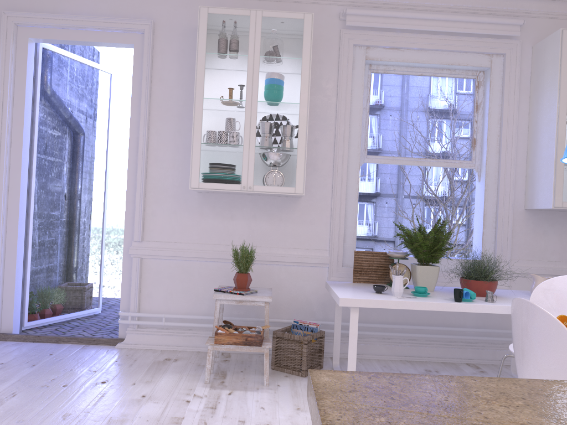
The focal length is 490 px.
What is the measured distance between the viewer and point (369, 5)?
12.8 feet

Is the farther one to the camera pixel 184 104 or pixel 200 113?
pixel 184 104

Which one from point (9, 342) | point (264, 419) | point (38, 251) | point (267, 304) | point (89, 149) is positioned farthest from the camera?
point (89, 149)

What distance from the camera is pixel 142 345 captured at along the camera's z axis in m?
3.79

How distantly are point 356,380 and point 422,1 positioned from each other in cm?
385

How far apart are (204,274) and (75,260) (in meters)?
1.47

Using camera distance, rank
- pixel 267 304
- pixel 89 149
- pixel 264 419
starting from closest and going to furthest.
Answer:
1. pixel 264 419
2. pixel 267 304
3. pixel 89 149

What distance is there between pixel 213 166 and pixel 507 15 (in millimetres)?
2655

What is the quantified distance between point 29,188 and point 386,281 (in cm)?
298

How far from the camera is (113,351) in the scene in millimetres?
3680

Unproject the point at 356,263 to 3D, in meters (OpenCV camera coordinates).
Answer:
(0.53, 0.37, 3.60)

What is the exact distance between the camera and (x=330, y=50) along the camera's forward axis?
390 centimetres

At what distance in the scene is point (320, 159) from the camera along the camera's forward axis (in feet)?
12.8

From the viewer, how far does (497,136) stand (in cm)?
397

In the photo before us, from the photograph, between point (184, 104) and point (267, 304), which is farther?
point (184, 104)

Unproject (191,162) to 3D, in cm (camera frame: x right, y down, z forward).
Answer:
(-65, -35, 348)

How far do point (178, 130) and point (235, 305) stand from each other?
4.78ft

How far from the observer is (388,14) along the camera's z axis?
379 centimetres

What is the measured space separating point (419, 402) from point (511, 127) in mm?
3781

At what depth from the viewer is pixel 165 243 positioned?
3860 millimetres

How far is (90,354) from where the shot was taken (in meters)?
3.57

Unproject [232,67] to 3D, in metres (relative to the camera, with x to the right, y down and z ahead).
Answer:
(-0.36, -1.03, 3.49)
